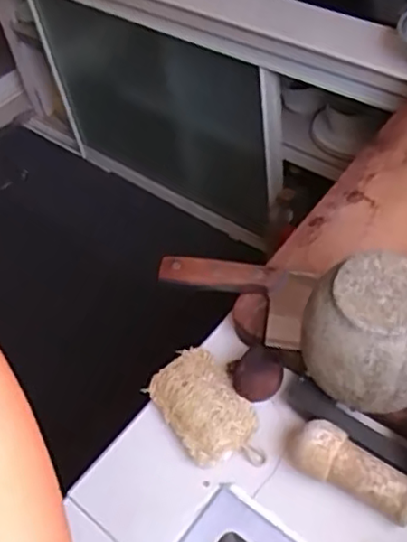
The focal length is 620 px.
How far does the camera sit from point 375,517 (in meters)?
0.520

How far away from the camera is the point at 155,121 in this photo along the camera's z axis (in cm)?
161.9

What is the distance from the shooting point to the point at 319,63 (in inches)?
40.27

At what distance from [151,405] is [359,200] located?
0.324m

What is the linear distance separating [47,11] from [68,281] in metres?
0.848

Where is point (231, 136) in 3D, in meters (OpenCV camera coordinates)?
(0.067, -0.314, 1.410)

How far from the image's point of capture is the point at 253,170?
1432mm

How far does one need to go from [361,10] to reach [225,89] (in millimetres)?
339

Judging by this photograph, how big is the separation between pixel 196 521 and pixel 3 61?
1882 mm

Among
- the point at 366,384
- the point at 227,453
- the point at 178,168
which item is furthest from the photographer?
the point at 178,168

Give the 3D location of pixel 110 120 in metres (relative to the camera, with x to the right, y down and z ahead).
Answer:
(-0.266, -0.435, 1.750)

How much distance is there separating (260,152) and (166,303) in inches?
29.26

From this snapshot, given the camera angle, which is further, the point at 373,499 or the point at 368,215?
the point at 368,215

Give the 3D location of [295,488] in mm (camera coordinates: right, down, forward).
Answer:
(79, 183, 543)

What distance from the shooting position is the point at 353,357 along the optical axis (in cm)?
49.2

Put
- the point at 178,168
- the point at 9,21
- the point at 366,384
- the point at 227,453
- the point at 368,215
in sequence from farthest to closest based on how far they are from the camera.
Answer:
the point at 9,21 > the point at 178,168 > the point at 368,215 > the point at 227,453 > the point at 366,384

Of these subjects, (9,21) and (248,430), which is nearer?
(248,430)

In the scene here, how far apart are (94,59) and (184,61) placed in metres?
0.383

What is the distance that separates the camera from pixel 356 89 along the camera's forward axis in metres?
1.008

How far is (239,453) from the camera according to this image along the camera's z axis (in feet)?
1.846

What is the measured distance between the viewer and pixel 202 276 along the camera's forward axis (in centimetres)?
63.6

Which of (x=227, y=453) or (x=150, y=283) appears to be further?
(x=150, y=283)

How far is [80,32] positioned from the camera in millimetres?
1565
